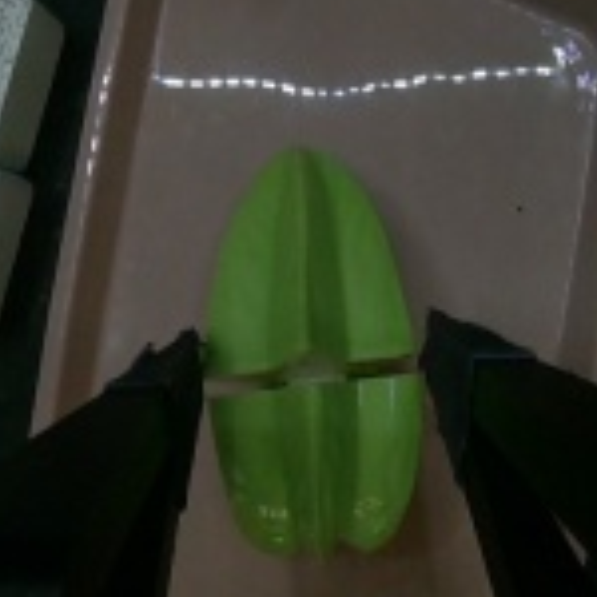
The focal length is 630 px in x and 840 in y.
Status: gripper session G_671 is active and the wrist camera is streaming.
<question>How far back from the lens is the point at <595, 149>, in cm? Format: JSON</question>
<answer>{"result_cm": 17.1}</answer>
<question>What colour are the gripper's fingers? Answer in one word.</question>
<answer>Black</answer>
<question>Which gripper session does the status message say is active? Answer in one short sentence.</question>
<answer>The active gripper session is G_671.</answer>
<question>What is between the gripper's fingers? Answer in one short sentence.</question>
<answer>A green starfruit-like object in two pieces is between the fingers.</answer>
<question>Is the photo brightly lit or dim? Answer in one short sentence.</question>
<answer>The photo is dim, with a line of bright reflections near the top.</answer>
